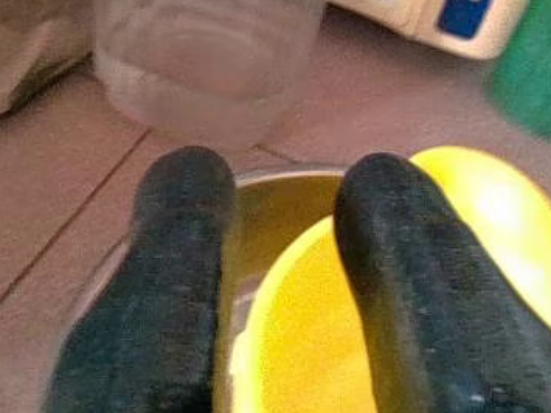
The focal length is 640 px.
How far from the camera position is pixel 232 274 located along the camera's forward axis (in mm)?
76

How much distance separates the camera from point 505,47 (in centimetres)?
28.4

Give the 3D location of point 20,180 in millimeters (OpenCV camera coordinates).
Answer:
(-91, -9, 220)

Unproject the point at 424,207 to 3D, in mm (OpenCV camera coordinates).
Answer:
(19, 0, 82)

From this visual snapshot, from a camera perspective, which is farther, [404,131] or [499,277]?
[404,131]

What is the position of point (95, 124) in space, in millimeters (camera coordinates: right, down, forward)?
(-72, -33, 244)

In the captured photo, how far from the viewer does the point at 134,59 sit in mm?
227

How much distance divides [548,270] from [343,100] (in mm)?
137

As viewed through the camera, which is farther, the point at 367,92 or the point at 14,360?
the point at 367,92

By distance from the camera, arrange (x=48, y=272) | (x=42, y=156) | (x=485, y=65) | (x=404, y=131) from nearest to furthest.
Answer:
1. (x=48, y=272)
2. (x=42, y=156)
3. (x=404, y=131)
4. (x=485, y=65)

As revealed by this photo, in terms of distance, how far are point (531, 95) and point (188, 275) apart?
256 mm

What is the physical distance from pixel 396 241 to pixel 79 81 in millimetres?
211

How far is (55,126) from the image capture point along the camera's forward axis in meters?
0.24

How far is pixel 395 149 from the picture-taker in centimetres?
26.6

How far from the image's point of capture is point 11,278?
195mm

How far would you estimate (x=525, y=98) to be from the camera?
0.939 ft

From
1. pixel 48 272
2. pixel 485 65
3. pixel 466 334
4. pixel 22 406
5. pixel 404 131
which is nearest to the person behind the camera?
pixel 466 334

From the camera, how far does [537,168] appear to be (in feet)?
0.91

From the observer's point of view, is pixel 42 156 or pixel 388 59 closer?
pixel 42 156

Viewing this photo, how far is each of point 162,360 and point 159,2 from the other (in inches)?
7.02

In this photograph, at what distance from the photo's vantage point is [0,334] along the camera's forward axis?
18.4 cm

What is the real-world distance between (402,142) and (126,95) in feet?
0.39
